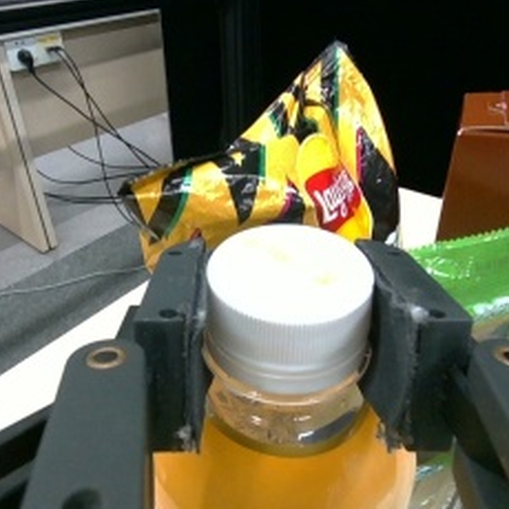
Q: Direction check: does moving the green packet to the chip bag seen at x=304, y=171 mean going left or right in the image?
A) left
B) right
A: A
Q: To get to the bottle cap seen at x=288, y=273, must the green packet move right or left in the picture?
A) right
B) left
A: B
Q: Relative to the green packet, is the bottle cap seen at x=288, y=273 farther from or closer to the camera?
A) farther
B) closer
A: B
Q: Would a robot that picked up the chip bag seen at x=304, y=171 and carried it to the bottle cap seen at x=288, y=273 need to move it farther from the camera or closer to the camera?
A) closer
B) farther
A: A
